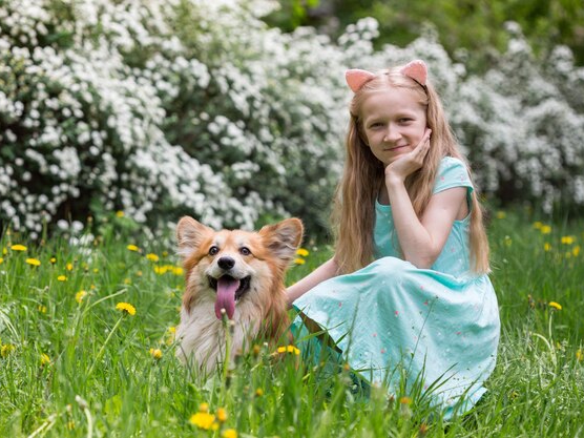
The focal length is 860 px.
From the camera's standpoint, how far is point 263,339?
285 cm

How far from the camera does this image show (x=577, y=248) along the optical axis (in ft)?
17.4

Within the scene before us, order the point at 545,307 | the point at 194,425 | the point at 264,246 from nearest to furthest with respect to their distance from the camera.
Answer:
the point at 194,425
the point at 264,246
the point at 545,307

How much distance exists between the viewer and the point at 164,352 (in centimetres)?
279

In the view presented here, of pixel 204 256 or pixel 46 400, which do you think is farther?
pixel 204 256

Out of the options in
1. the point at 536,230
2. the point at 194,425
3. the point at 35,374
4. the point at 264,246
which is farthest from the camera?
the point at 536,230

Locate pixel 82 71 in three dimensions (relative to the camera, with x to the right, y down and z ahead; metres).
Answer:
(-1.30, -0.91, 5.30)

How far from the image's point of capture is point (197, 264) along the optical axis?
10.3ft

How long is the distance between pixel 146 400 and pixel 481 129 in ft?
22.2

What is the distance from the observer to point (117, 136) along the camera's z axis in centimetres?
541

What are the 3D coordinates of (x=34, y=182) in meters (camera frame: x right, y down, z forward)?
(-1.67, -0.24, 5.53)

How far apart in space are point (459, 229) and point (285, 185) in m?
3.57

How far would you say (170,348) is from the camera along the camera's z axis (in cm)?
271

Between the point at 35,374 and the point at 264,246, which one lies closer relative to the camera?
the point at 35,374

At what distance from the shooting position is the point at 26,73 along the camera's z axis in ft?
16.8

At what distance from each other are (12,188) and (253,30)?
2571 mm

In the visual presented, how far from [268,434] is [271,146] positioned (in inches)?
176

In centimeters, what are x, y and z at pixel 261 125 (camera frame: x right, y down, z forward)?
(-24, -73, 664)

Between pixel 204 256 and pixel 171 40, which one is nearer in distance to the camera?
pixel 204 256

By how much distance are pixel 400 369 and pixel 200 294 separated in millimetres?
832

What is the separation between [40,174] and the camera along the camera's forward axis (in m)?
5.54

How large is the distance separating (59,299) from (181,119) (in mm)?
2985

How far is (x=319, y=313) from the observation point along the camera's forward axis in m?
2.90
